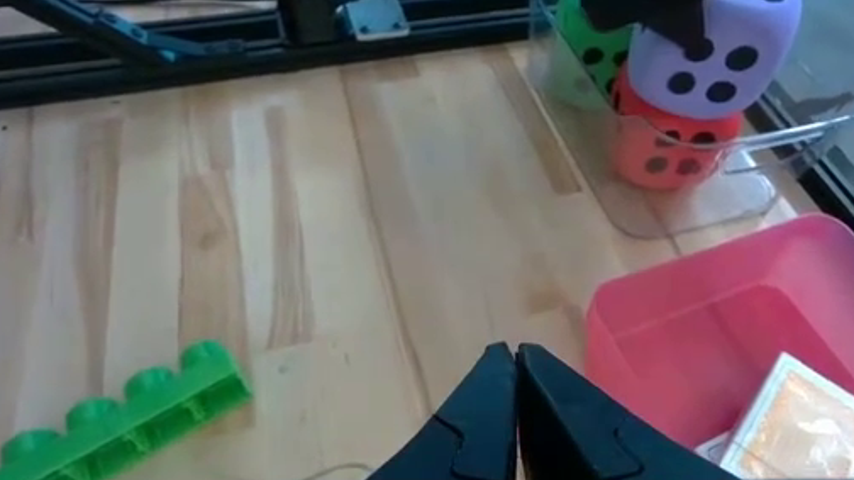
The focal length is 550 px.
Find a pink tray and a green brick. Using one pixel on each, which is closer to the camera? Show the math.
Pink tray: pixel (692, 321), depth ≈ 38.1 cm
Green brick: pixel (56, 463), depth ≈ 27.9 cm
Comparison: 27.9 < 38.1
Answer: green brick
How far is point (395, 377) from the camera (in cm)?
34.8
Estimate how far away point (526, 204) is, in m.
0.433
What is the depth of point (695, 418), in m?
0.343
